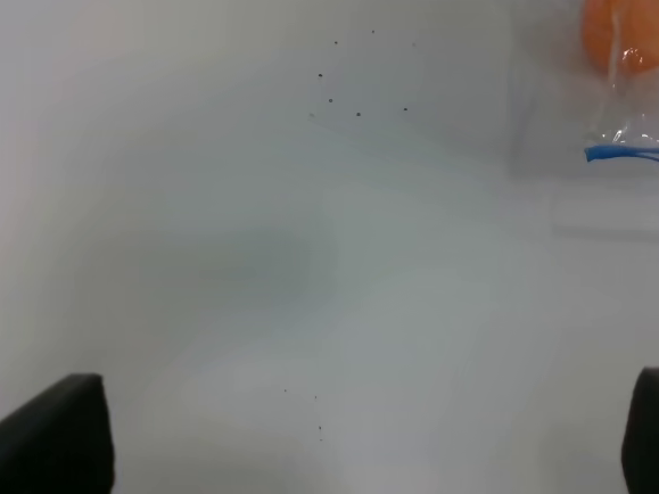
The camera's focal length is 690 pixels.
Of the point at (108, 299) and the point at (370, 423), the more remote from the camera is the point at (108, 299).
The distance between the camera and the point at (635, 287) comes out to 34.7 centimetres.
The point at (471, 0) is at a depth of 51.5 centimetres.
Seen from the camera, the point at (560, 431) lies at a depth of 30.4 centimetres.
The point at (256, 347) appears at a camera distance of 34.0 centimetres.
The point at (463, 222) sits 38.1 centimetres from the camera.
